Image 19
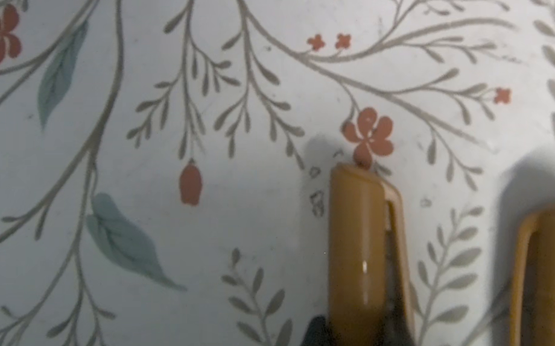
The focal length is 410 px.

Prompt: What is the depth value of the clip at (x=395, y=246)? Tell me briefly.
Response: Roughly 9.6 centimetres from the viewpoint.

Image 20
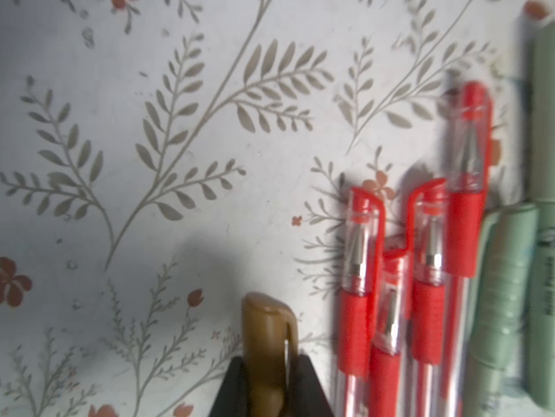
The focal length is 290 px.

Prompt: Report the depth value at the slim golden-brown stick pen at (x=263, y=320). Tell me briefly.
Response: It's 8.0 centimetres away.

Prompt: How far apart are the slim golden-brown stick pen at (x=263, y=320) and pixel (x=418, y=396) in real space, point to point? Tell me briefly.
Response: roughly 8.3 centimetres

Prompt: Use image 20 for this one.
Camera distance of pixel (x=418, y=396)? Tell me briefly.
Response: About 11.9 centimetres from the camera.

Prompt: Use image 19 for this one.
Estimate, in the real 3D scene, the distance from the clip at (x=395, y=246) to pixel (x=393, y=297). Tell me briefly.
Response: Approximately 1.2 centimetres.

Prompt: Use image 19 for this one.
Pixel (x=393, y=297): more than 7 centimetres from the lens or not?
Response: yes

